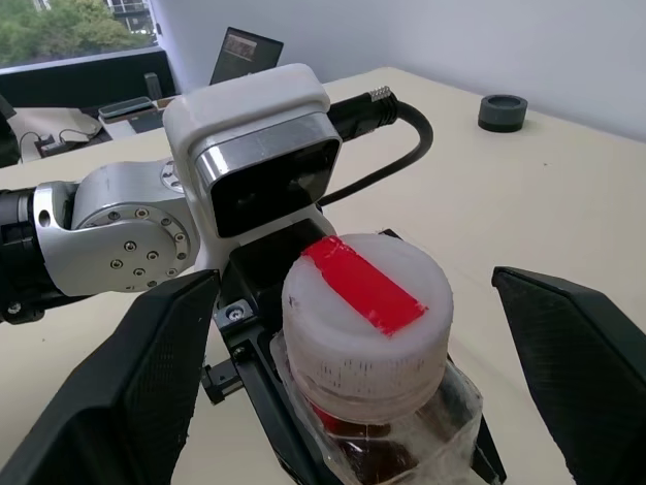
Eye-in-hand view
Prompt: Which one is more in the foreground, the spot at [589, 359] or the spot at [423, 379]?
A: the spot at [589, 359]
B: the spot at [423, 379]
Response: A

Prompt: Let me check the distance from the spot at [409, 332] to the spot at [589, 359].
A: 3 cm
B: 7 cm
Response: A

Prompt: Please tell me the depth of the spot at [340, 431] as seen from the camera.
A: 5 cm
B: 10 cm
Response: B

Prompt: Checking: how far is the spot at [115, 127] from my camera right now?
A: 106 cm
B: 74 cm
Response: A

Prompt: Depth reading at the spot at [325, 376]?
A: 6 cm
B: 4 cm
C: 9 cm
D: 14 cm
Response: C

Prompt: What's the depth to the spot at [243, 359]?
A: 9 cm
B: 14 cm
C: 6 cm
Response: B

Prompt: Tell me the distance from the viewpoint to the spot at [409, 332].
A: 19 cm
B: 6 cm
C: 13 cm
D: 9 cm
Response: D

